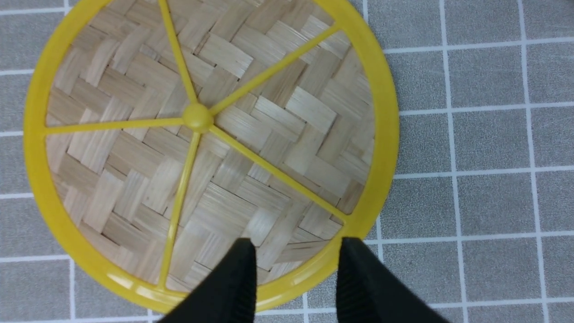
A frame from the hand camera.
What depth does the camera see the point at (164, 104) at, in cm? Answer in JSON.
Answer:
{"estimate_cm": 22.0}
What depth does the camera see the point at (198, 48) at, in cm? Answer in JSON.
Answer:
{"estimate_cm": 22.3}
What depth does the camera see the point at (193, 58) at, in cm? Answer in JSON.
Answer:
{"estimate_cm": 22.2}
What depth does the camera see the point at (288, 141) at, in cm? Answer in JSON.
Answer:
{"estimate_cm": 21.7}
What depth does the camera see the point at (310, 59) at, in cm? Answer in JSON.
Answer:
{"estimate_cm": 22.3}
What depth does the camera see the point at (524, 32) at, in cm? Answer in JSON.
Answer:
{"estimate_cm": 24.7}
